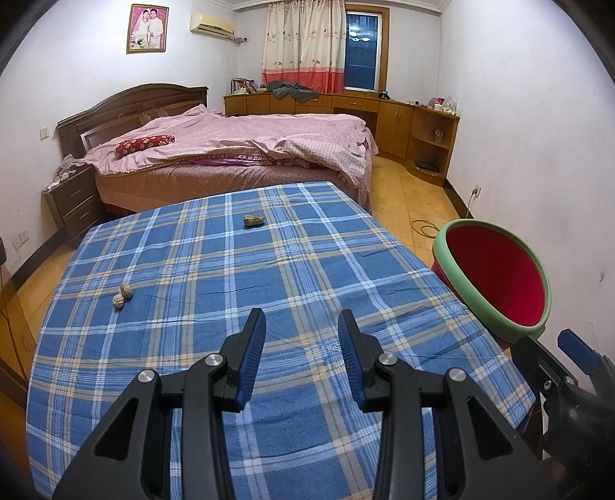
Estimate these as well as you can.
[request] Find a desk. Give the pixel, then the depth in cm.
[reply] (292, 269), 28.4 cm
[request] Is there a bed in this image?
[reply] yes
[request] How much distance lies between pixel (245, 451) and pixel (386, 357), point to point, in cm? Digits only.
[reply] 13.7
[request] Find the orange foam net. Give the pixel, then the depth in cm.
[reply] not found
